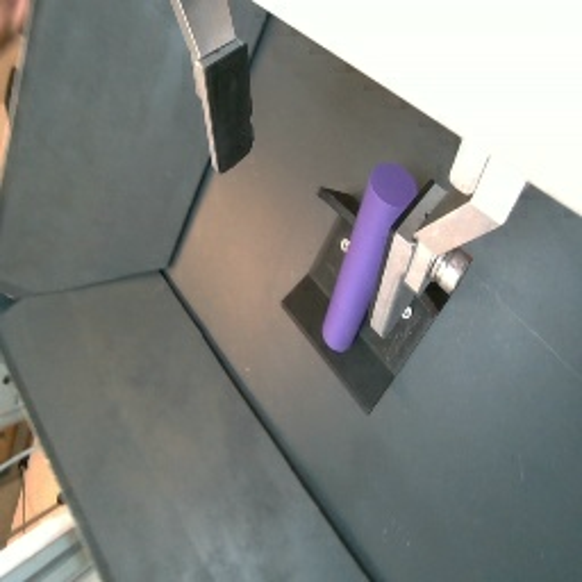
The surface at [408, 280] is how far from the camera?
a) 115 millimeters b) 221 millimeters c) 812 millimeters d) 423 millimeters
a
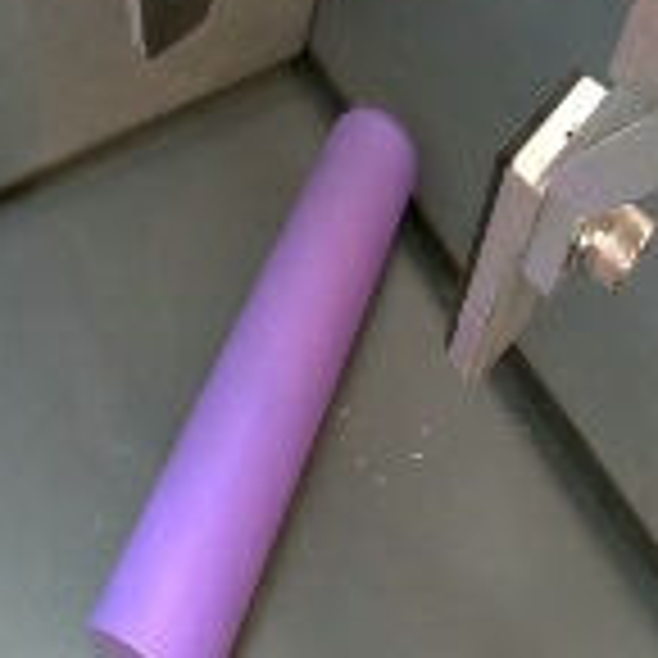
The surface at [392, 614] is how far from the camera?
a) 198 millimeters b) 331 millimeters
a
